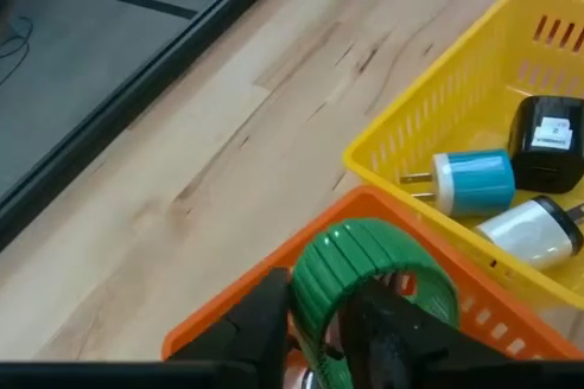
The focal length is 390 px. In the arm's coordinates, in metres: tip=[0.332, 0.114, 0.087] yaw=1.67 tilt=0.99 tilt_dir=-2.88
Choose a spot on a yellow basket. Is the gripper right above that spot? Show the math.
Yellow basket: at (571, 48)
Where the gripper would land: (315, 284)
Offset right in the image: about 0.140 m
Offset up in the image: about 0.145 m
Image right, in the arm's axes = (cos(yaw), sin(yaw)) = (cos(1.67), sin(1.67)) = (-0.099, 0.995)
Image up, in the arm's axes = (-sin(yaw), cos(yaw)) = (-0.995, -0.099)
Move = offset right * image right + offset up * image up = 0.140 * (-0.099, 0.995) + 0.145 * (-0.995, -0.099) = (-0.158, 0.125) m
Target = tip + move = (0.332, 0.114) + (-0.158, 0.125) = (0.174, 0.239) m
Length of the move = sqrt((-0.158)^2 + 0.125^2) = 0.201 m
Lined up (within 0.02 m)? 0.201 >= 0.02, so no
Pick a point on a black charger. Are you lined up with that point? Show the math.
Black charger: at (551, 131)
Where the gripper would land: (315, 284)
Offset right in the image: about 0.112 m
Offset up in the image: about 0.091 m
Image right, in the arm's axes = (cos(yaw), sin(yaw)) = (cos(1.67), sin(1.67)) = (-0.099, 0.995)
Image up, in the arm's axes = (-sin(yaw), cos(yaw)) = (-0.995, -0.099)
Move = offset right * image right + offset up * image up = 0.112 * (-0.099, 0.995) + 0.091 * (-0.995, -0.099) = (-0.102, 0.102) m
Target = tip + move = (0.332, 0.114) + (-0.102, 0.102) = (0.230, 0.216) m
Length of the move = sqrt((-0.102)^2 + 0.102^2) = 0.144 m
Lined up (within 0.02 m)? 0.144 >= 0.02, so no
